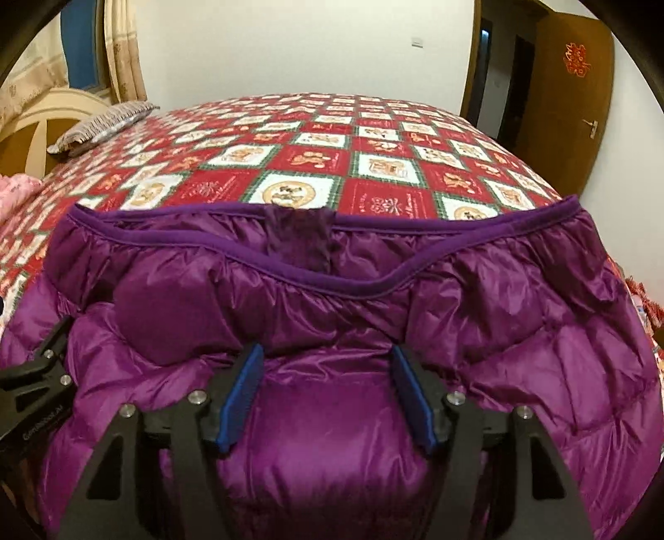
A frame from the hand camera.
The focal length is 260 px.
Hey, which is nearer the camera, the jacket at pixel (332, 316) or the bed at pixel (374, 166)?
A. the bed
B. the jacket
B
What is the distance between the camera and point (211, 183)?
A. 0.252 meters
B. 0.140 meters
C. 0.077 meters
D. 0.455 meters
A
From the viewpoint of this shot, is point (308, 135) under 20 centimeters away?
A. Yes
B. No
B
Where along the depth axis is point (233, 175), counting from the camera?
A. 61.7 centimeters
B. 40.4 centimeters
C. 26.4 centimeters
C
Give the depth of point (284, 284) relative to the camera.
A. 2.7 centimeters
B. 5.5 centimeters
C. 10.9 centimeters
C
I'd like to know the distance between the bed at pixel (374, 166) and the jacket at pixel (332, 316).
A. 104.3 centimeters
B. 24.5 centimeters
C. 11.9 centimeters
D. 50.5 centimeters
B
